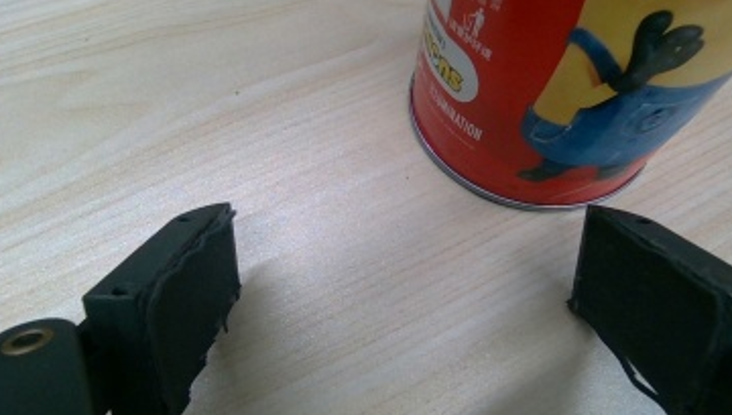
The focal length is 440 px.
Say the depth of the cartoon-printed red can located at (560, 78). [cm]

7.5cm

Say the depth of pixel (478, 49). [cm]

8.1cm

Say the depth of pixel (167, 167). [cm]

11.8cm

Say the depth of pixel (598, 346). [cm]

9.7cm

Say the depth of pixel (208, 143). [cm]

12.2cm

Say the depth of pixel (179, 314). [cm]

6.7cm

